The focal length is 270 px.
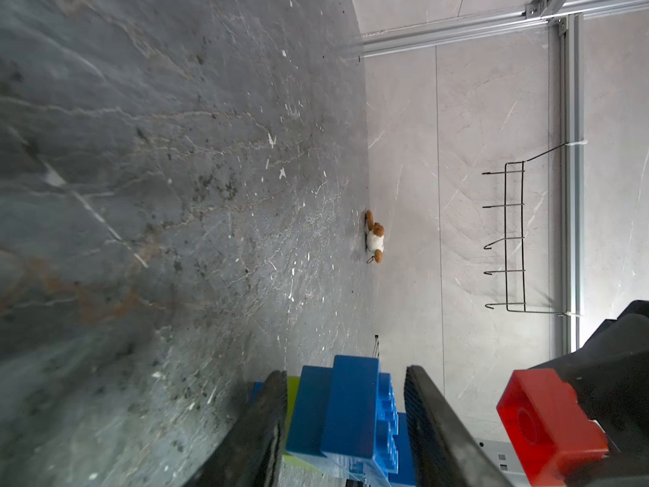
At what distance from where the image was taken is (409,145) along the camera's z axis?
27.32 inches

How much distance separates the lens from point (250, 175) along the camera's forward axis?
0.540ft

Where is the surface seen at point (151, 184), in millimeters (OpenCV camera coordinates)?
(-62, -20, 103)

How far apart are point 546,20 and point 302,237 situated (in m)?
0.794

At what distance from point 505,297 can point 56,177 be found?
2.641 feet

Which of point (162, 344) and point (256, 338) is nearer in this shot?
point (162, 344)

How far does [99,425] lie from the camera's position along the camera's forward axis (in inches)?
3.45

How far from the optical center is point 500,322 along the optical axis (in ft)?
2.208

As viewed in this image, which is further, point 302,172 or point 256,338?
point 302,172

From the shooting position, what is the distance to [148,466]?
0.103 meters

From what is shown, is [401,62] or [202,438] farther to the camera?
[401,62]

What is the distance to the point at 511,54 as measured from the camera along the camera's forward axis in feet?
2.008

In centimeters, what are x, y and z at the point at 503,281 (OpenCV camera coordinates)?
(45.7, 9.1, 66.0)

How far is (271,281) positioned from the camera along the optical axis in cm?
18.7

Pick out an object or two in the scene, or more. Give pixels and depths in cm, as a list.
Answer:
- red brick (548, 426): 10.0 cm

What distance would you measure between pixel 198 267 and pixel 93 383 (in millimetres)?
49

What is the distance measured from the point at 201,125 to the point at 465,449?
5.70 inches

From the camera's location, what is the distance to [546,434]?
100 millimetres
